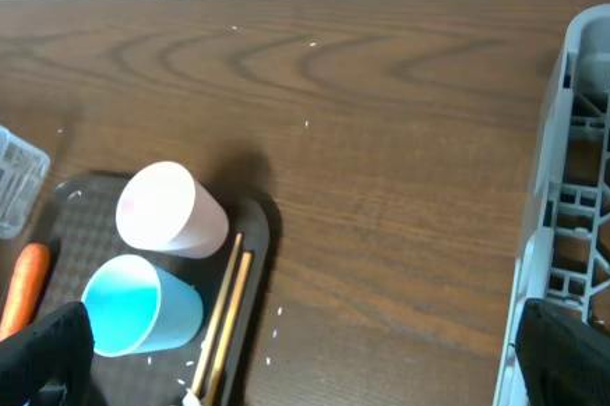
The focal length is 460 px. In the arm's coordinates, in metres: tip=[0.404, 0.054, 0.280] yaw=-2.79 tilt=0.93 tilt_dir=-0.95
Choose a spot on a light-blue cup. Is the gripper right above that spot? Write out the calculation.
Light-blue cup: pixel (143, 306)
Where the gripper would land: (436, 378)
Offset right in the image ≈ -0.243 m
Offset up in the image ≈ 0.059 m
Image right, in the arm's axes = (cos(yaw), sin(yaw)) = (cos(-2.79), sin(-2.79)) = (-0.939, -0.344)
Image up, in the arm's axes = (-sin(yaw), cos(yaw)) = (0.344, -0.939)
Move = offset right × image right + offset up × image up = -0.243 × (-0.939, -0.344) + 0.059 × (0.344, -0.939) = (0.248, 0.028) m
Target = tip + move = (0.404, 0.054) + (0.248, 0.028) = (0.652, 0.082) m
Distance to move = √(0.248² + 0.028²) = 0.250 m
Lined up (within 0.02 m)? 0.250 ≥ 0.02, so no
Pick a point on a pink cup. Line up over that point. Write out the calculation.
Pink cup: pixel (170, 219)
Where the gripper would land: (436, 378)
Offset right in the image ≈ -0.197 m
Offset up in the image ≈ 0.122 m
Image right, in the arm's axes = (cos(yaw), sin(yaw)) = (cos(-2.79), sin(-2.79)) = (-0.939, -0.344)
Image up, in the arm's axes = (-sin(yaw), cos(yaw)) = (0.344, -0.939)
Move = offset right × image right + offset up × image up = -0.197 × (-0.939, -0.344) + 0.122 × (0.344, -0.939) = (0.227, -0.047) m
Target = tip + move = (0.404, 0.054) + (0.227, -0.047) = (0.631, 0.007) m
Distance to move = √(0.227² + (-0.047)²) = 0.232 m
Already lined up (within 0.02 m)? 0.232 ≥ 0.02, so no
